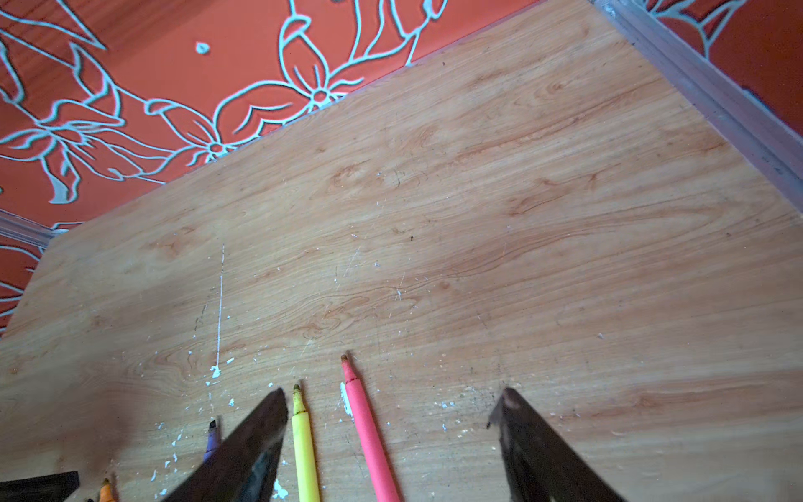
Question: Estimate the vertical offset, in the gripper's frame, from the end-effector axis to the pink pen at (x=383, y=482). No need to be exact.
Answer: The gripper should go 16cm down.

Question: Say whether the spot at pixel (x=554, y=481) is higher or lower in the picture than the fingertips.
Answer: In the picture, the spot at pixel (x=554, y=481) appears lower than the fingertips.

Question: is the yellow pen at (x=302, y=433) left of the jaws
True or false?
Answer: true

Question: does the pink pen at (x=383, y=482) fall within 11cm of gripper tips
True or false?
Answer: false

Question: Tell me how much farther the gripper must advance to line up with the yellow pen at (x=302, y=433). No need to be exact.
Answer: 9cm more.

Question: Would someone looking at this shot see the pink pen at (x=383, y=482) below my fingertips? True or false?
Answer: True.

